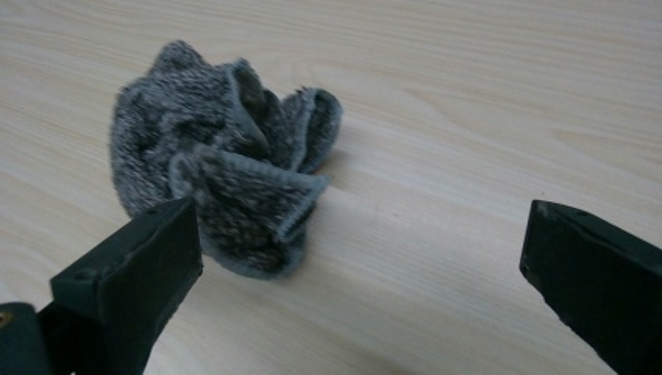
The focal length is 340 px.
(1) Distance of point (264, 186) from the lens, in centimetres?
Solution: 13.4 cm.
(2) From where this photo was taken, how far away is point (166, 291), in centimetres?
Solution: 7.3 cm.
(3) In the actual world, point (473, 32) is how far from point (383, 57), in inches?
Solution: 2.8 in.
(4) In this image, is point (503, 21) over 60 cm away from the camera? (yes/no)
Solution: No.
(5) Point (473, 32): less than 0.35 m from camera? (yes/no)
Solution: Yes.
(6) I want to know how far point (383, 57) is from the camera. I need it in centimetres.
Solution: 23.7 cm.
